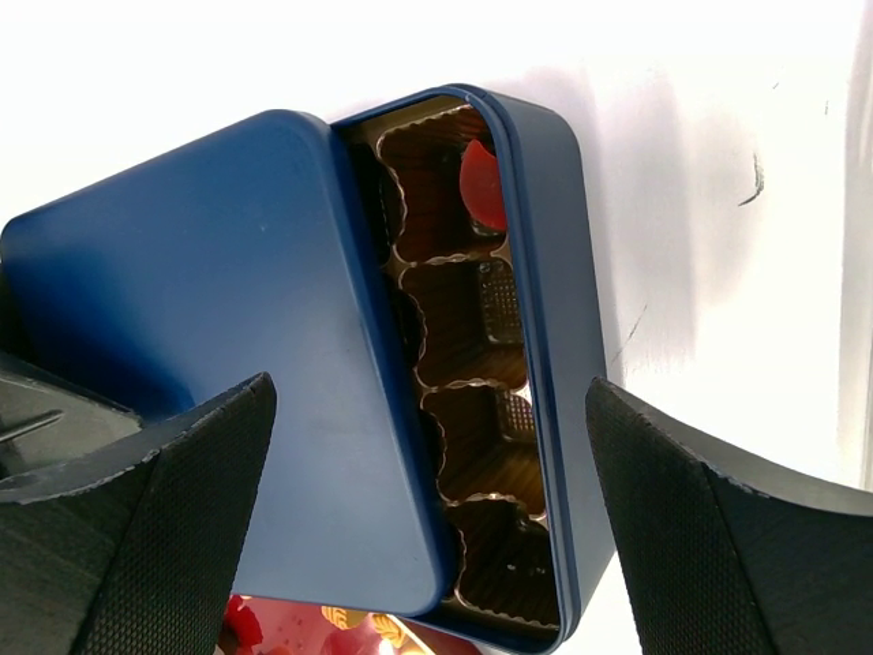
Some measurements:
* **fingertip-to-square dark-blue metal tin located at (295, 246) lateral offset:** left: 43 millimeters
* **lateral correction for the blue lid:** left
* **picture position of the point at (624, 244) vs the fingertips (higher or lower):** higher
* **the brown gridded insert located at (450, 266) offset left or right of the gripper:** right: 7 millimeters
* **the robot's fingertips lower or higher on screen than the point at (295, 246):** lower
